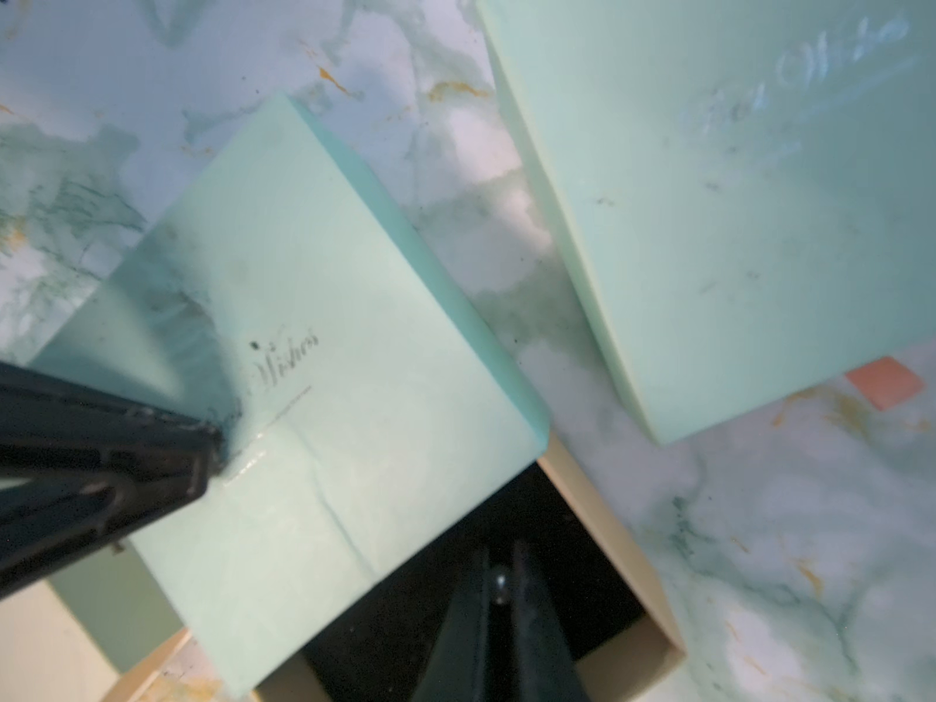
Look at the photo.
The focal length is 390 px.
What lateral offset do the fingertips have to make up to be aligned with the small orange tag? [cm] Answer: 8.1 to the right
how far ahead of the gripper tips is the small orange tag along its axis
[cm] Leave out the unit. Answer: 0.7
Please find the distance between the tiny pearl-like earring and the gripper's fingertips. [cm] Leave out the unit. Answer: 1.8
